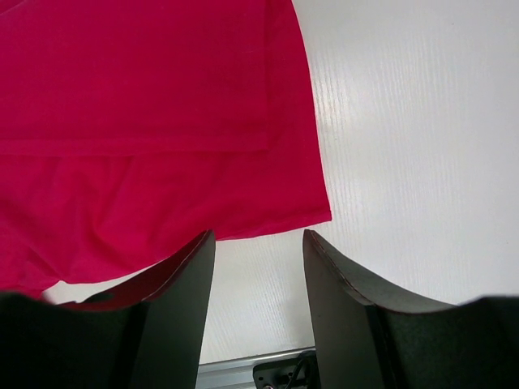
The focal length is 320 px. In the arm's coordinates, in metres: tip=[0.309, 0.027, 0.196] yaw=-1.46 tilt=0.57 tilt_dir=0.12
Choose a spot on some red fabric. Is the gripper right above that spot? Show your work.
Red fabric: pixel (100, 203)
Going straight down, the gripper lands at: (261, 161)
Error right in the image ~ -0.174 m
Error up in the image ~ -0.044 m
Image right, in the arm's axes = (cos(yaw), sin(yaw)) = (cos(-1.46), sin(-1.46)) = (0.111, -0.994)
Image up, in the arm's axes = (-sin(yaw), cos(yaw)) = (0.994, 0.111)
Move = error right * image right + error up * image up = -0.174 * (0.111, -0.994) + (-0.044) * (0.994, 0.111) = (-0.063, 0.168) m
Target = tip + move = (0.309, 0.027) + (-0.063, 0.168) = (0.246, 0.195) m
Length of the move = sqrt((-0.063)**2 + 0.168**2) = 0.179 m
Lined up (within 0.02 m)? 0.179 >= 0.02, so no
